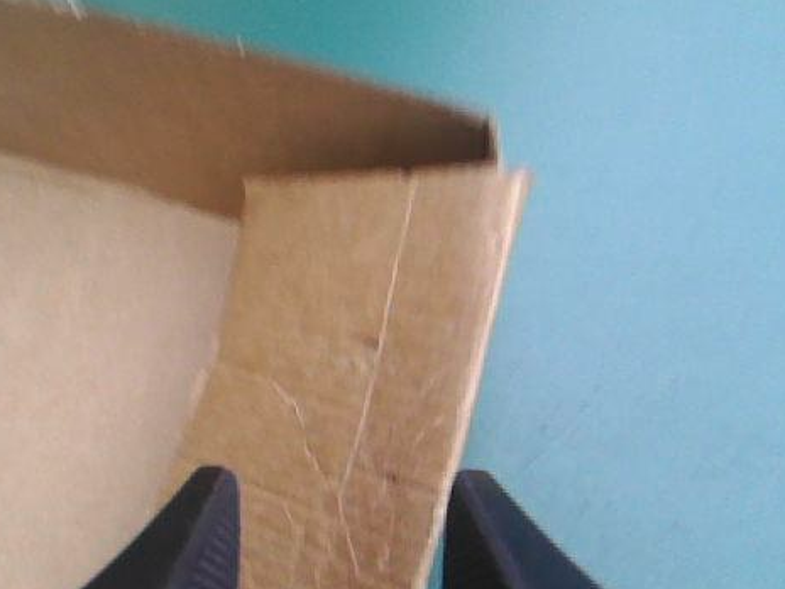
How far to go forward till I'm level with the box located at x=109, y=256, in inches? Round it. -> 7 inches
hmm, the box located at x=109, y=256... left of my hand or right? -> left
